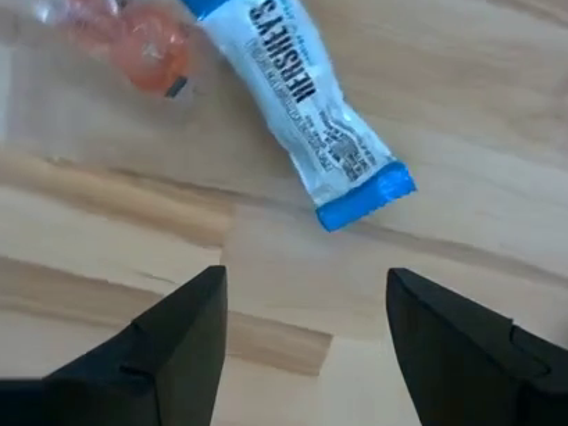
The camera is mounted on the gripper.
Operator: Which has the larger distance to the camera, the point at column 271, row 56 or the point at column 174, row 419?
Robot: the point at column 271, row 56
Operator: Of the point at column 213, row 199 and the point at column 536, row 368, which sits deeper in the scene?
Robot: the point at column 213, row 199
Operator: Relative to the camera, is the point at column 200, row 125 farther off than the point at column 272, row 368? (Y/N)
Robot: N
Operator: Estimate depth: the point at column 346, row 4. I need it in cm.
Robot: 14.2 cm
